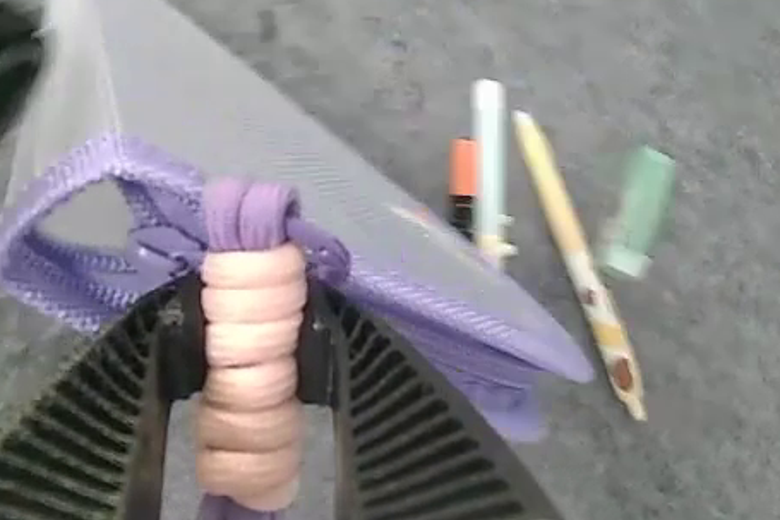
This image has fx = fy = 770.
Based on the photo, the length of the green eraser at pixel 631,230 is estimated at 6.0 centimeters.
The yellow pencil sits 34.2 centimeters from the camera.
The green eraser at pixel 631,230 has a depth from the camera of 34.5 centimeters.
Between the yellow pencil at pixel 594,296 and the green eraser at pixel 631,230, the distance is 3.4 centimeters.
